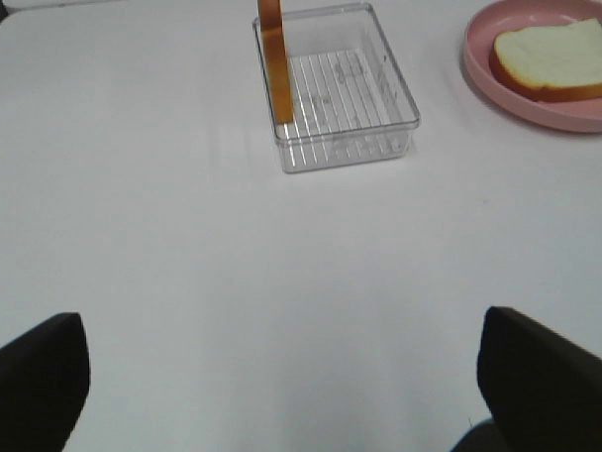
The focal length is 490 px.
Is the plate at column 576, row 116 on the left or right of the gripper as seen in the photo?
right

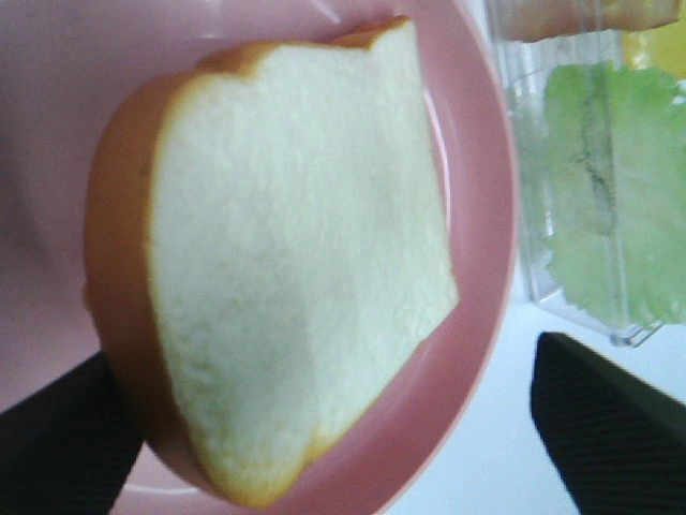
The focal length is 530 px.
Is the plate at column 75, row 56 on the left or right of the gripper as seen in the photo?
left

